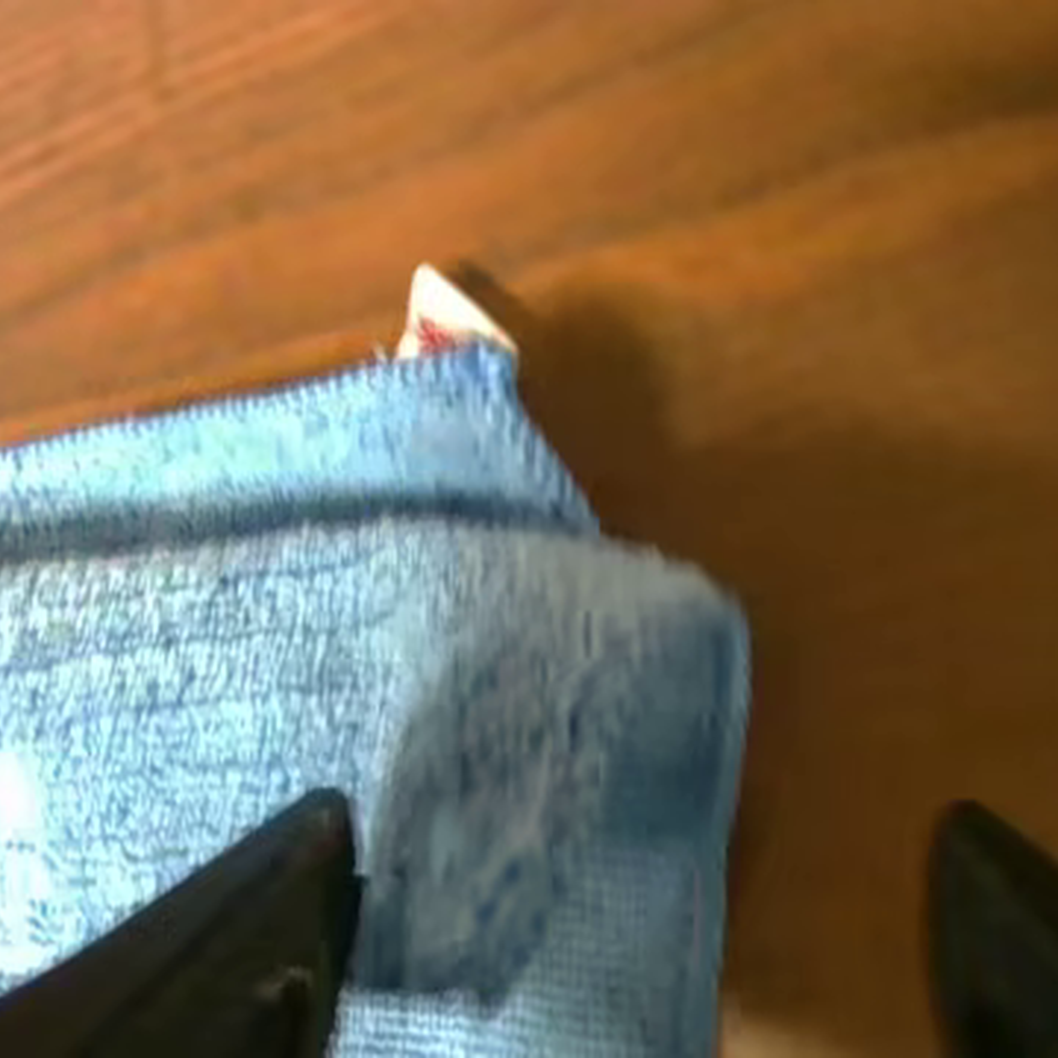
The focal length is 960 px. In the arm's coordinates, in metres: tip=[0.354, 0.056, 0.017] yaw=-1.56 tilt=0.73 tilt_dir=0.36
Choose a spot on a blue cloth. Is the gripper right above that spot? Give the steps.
Blue cloth: at (74, 642)
Spot straight below the gripper: (664, 865)
Error right in the image ≈ -0.080 m
Error up in the image ≈ 0.026 m
Image right, in the arm's axes = (cos(yaw), sin(yaw)) = (cos(-1.56), sin(-1.56)) = (0.011, -1.000)
Image up, in the arm's axes = (-sin(yaw), cos(yaw)) = (1.000, 0.011)
Move = error right · image right + error up · image up = -0.080 · (0.011, -1.000) + 0.026 · (1.000, 0.011) = (0.025, 0.080) m
New position = tip + move = (0.354, 0.056) + (0.025, 0.080) = (0.379, 0.136) m
Length of the move = √(0.025² + 0.080²) = 0.084 m
Lined up (within 0.02 m)? 0.084 ≥ 0.02, so no
